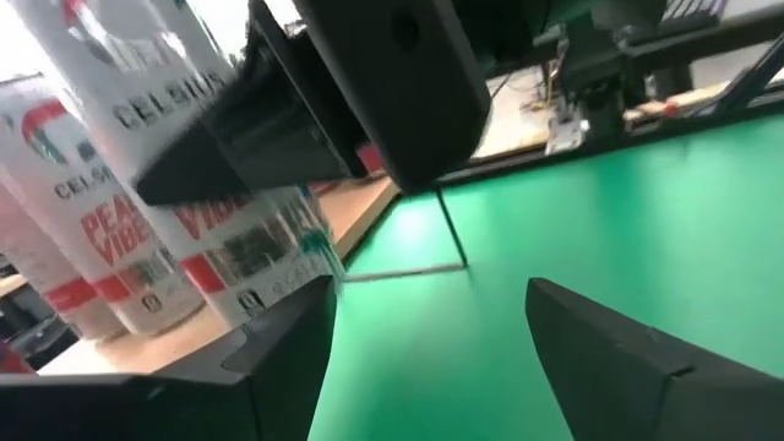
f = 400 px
<question>If the screen darkens row by row starting at the bottom, which of the pink-labelled can at pixel (33, 255) or the white can at pixel (61, 183) goes dark first?</question>
<answer>the pink-labelled can</answer>
<question>After a horizontal flip of this photo, the pink-labelled can at pixel (33, 255) would be on which side of the gripper: right or left?</question>
<answer>right</answer>
<question>Which way should the white can at pixel (61, 183) slide to reach the nearer side edge of the photo, left or right?</question>
<answer>left</answer>
